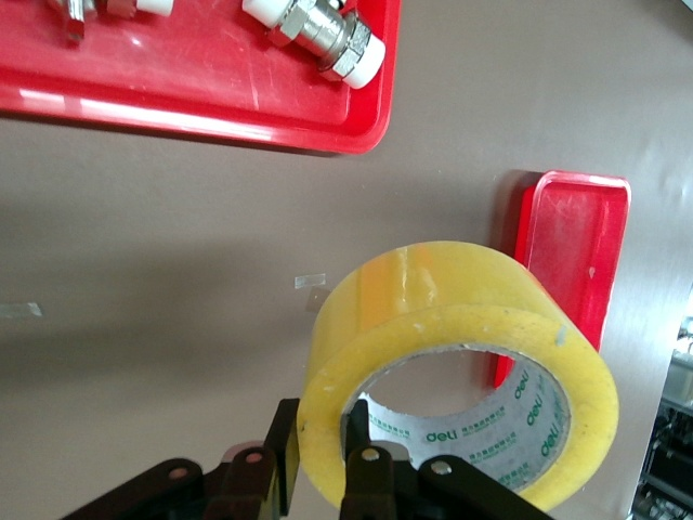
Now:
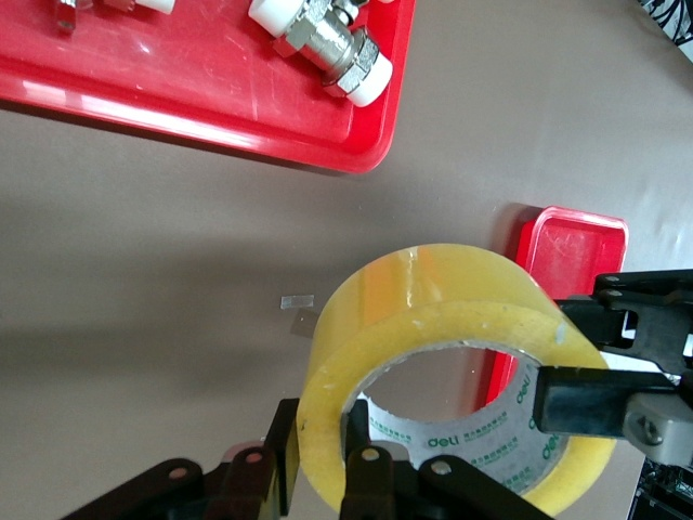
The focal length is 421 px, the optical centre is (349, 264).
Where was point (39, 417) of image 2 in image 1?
[85, 402]
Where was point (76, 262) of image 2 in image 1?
[103, 259]
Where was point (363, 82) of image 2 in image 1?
[357, 65]
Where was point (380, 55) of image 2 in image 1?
[372, 37]
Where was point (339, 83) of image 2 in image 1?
[334, 68]
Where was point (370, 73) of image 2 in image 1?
[364, 55]
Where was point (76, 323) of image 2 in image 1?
[108, 315]
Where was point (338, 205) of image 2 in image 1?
[342, 185]
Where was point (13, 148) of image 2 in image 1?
[37, 157]
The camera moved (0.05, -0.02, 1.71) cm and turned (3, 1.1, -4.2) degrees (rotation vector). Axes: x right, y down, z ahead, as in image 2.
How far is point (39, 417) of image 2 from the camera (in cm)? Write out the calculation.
In image 1: (85, 402)
Lens distortion: small
With the camera's turn undone = (85, 402) rotated by (-3, -1.1, 4.2) degrees = (58, 408)
Disparity in x = 58 - 39 = 19 px
Pixels from centre = 58 - 349 = -291 px
Depth = (focal length × move right - pixels from centre × move ahead) / disparity = (421 × 0.05 - (-291) × 1.71) / 19 = (21.05 - (-497.61)) / 19 = 518.66 / 19 = 27.3 cm
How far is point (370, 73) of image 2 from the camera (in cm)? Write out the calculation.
In image 1: (364, 55)
Lens distortion: small
With the camera's turn undone = (364, 55) rotated by (-3, -1.1, 4.2) degrees = (370, 83)
Disparity in y = 83 - 73 = 10 px
Pixels from centre = 83 - 264 = -181 px
Depth = (focal length × move down - pixels from centre × move ahead) / disparity = (421 × (-0.02) - (-181) × 1.71) / 10 = (-8.42 - (-309.51)) / 10 = 301.09 / 10 = 30.1 cm
